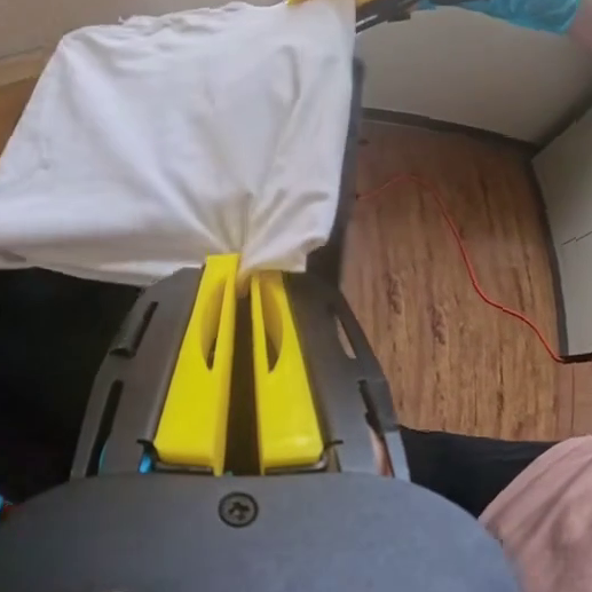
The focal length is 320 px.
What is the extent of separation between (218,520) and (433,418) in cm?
130.9

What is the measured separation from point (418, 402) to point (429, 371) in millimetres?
124

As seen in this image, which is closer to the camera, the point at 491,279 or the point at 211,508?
the point at 211,508

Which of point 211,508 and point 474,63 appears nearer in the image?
point 211,508

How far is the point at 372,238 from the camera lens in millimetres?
1233

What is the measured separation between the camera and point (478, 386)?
1.218 meters

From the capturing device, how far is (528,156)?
1534 millimetres

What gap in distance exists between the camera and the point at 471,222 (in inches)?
53.18

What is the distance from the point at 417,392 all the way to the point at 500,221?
919 mm

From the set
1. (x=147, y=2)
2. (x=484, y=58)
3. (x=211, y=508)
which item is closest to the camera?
(x=211, y=508)

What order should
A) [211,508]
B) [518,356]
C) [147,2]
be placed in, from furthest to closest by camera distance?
[518,356]
[147,2]
[211,508]

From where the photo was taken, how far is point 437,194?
1.342 metres

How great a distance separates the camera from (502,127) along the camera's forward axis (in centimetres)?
137.4

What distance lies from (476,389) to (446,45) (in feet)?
4.456

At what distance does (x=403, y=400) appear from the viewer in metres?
1.140

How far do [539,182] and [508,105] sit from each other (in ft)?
1.705

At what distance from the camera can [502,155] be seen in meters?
1.486

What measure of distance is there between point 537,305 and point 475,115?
0.961m

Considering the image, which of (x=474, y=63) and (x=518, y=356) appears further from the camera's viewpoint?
(x=518, y=356)

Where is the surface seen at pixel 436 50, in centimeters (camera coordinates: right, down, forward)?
(58.4, -91.5, 96.5)

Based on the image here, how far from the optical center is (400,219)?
1276 millimetres

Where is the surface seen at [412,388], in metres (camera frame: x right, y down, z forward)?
(0.439, 0.349, 1.160)

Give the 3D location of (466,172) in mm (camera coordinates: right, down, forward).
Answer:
(854, -575, 1403)
